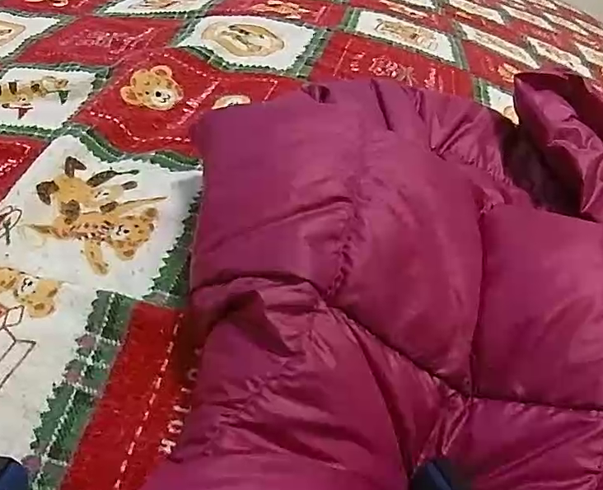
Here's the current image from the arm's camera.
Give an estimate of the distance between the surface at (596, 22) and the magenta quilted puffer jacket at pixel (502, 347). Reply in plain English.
That's roughly 108.7 cm.
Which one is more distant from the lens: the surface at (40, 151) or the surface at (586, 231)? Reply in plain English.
The more distant is the surface at (40, 151).
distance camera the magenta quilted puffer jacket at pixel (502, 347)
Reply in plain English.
Around 12.0 cm.
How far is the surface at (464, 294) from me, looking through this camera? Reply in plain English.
12.4 cm from the camera.
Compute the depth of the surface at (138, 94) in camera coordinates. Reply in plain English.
The camera is 22.7 cm from the surface at (138, 94).
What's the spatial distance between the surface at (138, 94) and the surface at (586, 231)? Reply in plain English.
19.6 cm or so.
